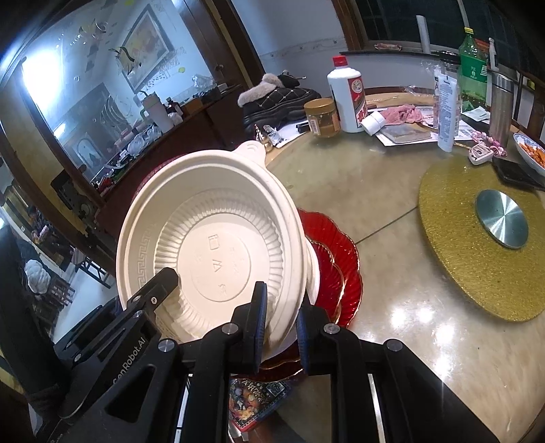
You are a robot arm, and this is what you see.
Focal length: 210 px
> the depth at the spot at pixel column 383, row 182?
0.339 m, roughly.
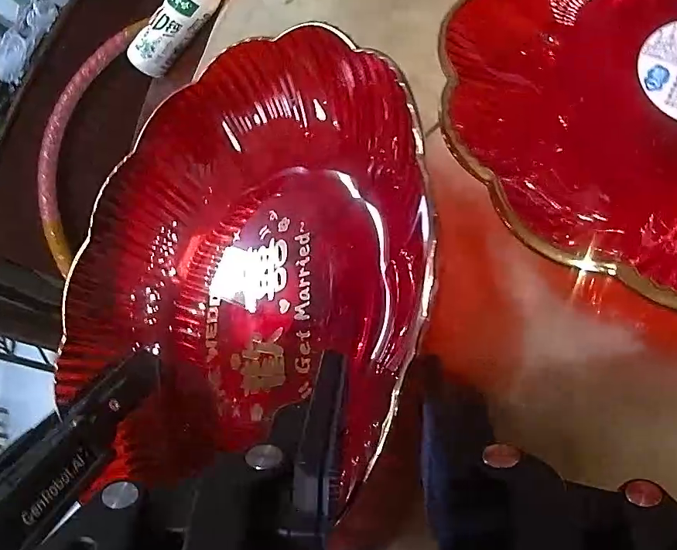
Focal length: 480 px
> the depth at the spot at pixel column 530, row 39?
0.132 m, roughly.
